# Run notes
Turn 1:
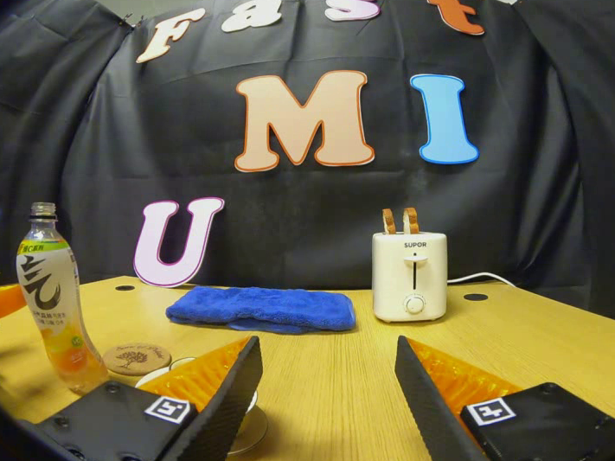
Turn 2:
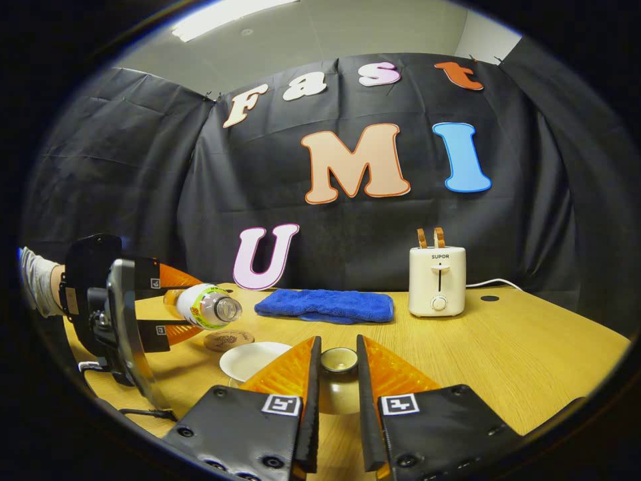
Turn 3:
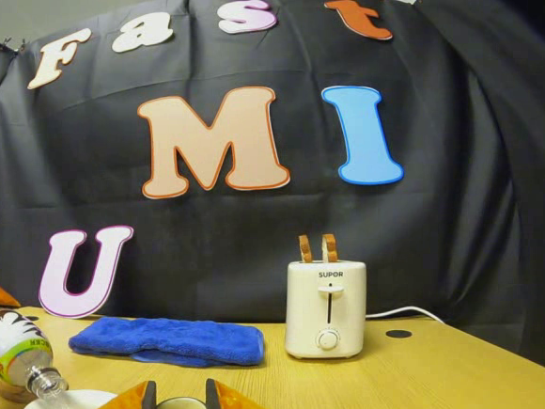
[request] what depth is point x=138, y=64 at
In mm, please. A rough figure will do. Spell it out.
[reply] eight hundred sixty-two millimetres
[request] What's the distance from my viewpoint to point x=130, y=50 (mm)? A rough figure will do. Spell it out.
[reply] eight hundred eighty-three millimetres
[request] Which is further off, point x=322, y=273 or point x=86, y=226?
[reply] point x=86, y=226
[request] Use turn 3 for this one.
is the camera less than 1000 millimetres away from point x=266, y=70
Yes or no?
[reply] yes
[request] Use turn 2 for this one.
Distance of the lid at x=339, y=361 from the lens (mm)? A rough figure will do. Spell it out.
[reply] one hundred eighteen millimetres
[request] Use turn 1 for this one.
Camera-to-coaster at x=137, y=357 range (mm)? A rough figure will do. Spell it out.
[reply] two hundred eighty-two millimetres
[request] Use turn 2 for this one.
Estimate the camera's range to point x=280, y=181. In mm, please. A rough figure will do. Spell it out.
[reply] eight hundred eighty-seven millimetres
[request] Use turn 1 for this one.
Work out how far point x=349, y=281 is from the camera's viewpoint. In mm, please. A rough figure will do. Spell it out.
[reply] seven hundred forty-eight millimetres
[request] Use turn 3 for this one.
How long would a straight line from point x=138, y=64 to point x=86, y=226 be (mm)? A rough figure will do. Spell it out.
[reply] six hundred forty-nine millimetres
